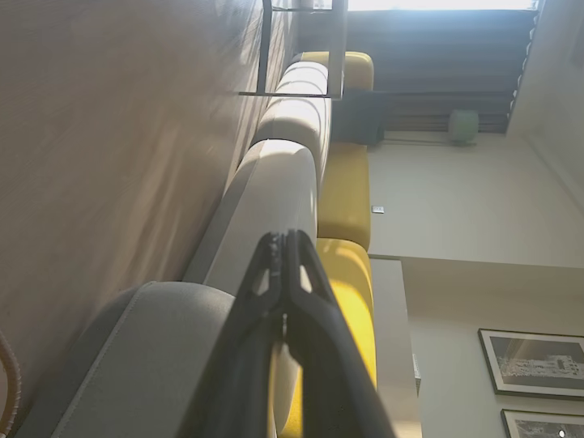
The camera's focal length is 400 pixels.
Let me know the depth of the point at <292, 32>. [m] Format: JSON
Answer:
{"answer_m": 3.02}
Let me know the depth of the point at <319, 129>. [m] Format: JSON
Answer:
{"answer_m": 2.16}
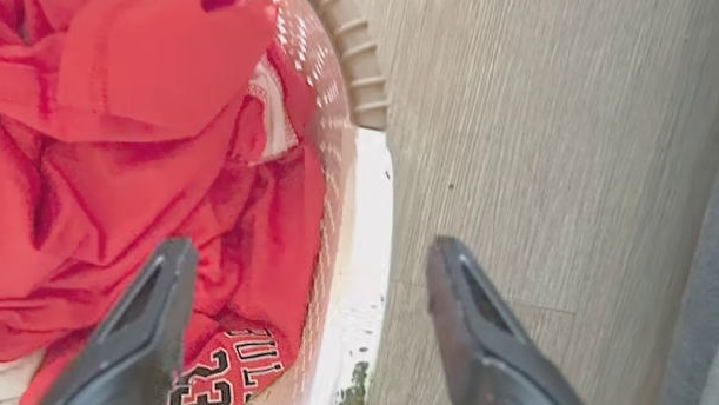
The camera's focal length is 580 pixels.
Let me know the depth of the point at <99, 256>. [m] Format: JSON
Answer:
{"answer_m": 0.22}
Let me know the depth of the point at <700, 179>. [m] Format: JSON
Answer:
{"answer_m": 0.33}
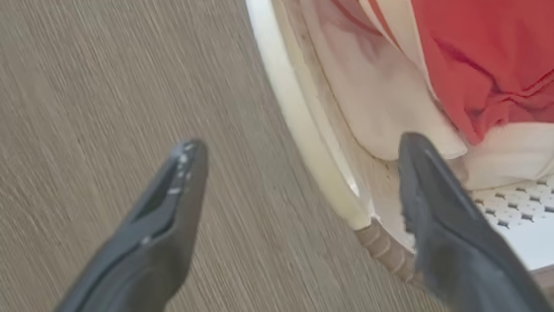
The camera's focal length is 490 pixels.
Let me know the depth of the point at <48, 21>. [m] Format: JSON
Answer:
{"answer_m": 0.34}
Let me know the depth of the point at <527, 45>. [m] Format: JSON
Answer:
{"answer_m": 0.24}
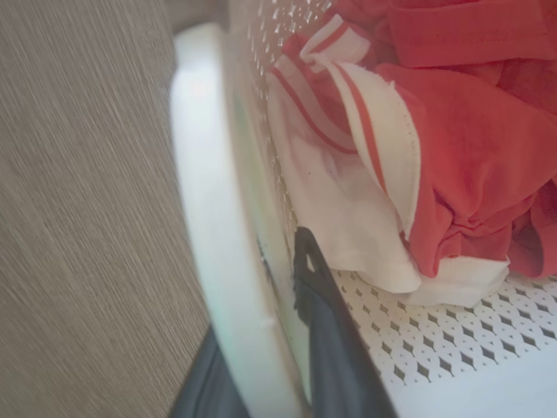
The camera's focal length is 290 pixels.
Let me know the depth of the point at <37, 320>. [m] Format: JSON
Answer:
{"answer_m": 0.24}
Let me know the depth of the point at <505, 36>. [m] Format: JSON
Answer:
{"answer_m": 0.12}
